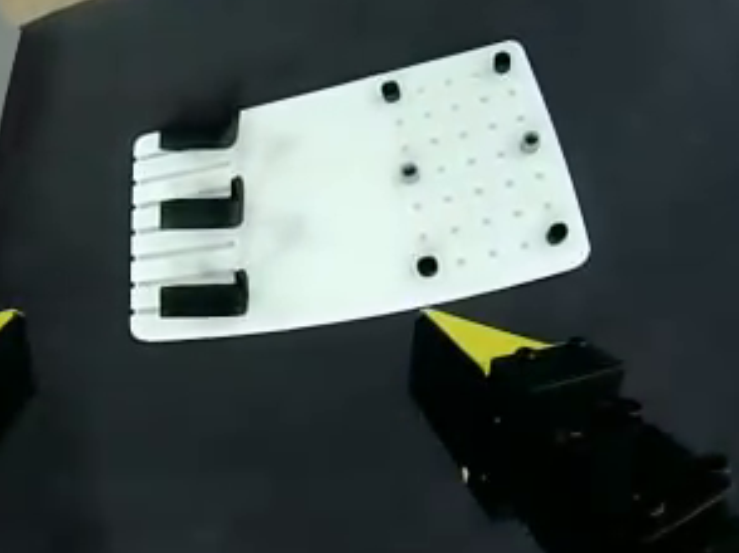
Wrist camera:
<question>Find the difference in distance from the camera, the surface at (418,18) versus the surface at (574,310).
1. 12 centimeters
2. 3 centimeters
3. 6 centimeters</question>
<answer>3. 6 centimeters</answer>
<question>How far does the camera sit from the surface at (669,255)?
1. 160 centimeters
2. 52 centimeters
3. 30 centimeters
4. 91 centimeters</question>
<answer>3. 30 centimeters</answer>
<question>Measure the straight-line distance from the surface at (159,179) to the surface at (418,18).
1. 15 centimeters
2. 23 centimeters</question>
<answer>2. 23 centimeters</answer>
